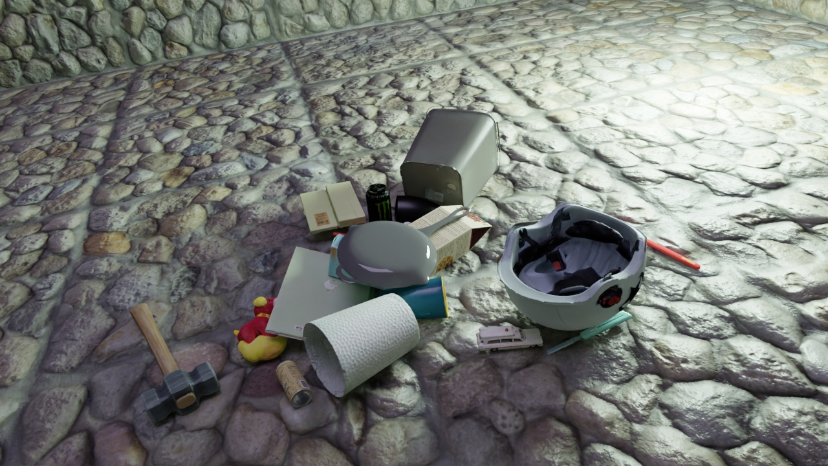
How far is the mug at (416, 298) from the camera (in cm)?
111.7
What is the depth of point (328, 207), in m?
1.42
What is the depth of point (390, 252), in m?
1.17
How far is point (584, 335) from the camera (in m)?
1.04
